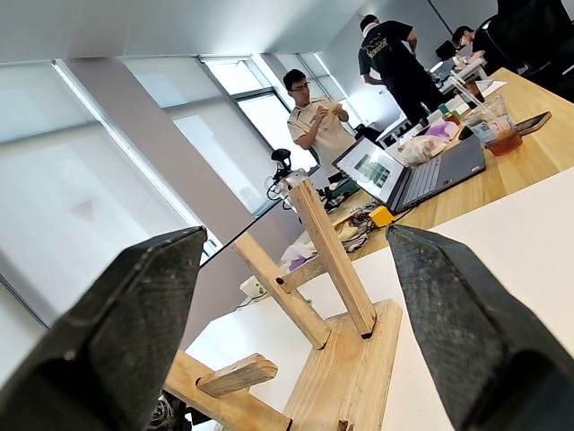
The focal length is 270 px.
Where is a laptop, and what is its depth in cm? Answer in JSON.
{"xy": [399, 186], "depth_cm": 90.3}
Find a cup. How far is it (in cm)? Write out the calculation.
Location: (489, 120)
Endpoints: (481, 106), (507, 152)
Size in the image = sqrt((507 - 481)**2 + (152 - 106)**2) = 53 px
Actual size ~ 11.7 cm
Distance from the camera = focal length * actual size / size in the image = 270 * 11.7 / 53 = 59.6 cm
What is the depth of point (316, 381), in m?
0.355
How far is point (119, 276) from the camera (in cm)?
6.3
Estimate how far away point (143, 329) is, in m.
0.064
